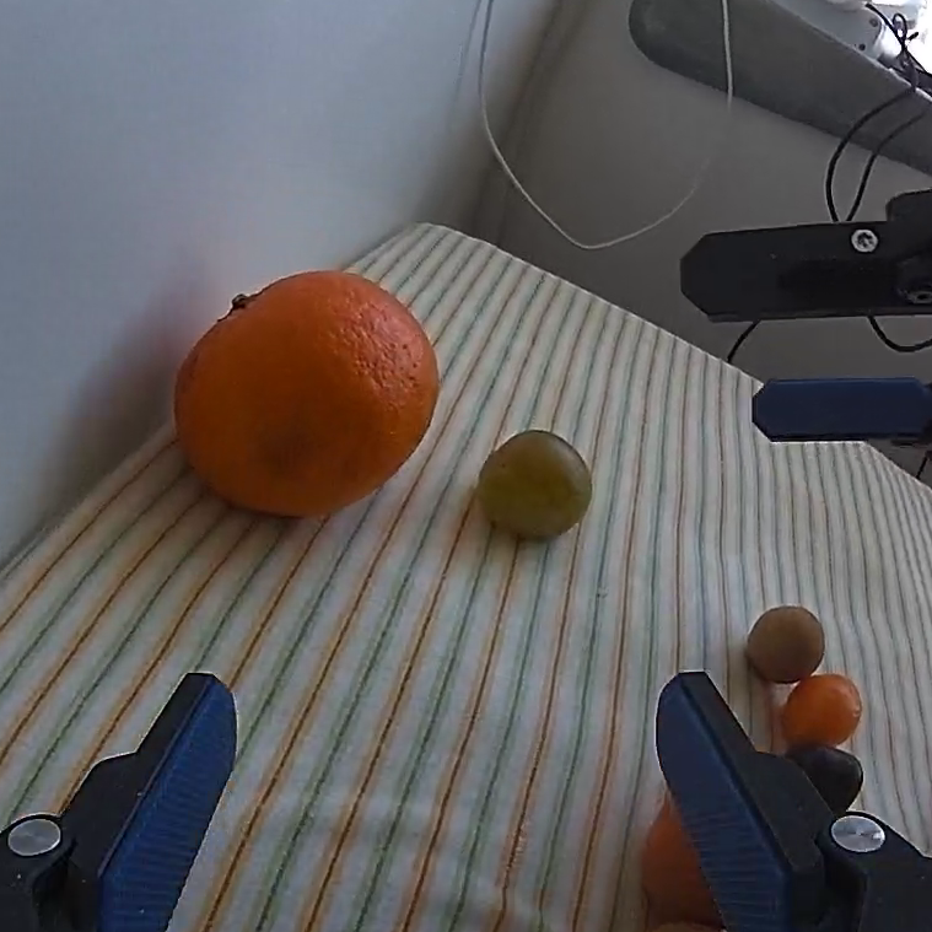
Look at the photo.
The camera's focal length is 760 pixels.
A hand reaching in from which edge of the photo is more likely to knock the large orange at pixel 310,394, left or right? left
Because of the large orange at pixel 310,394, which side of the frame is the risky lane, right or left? left
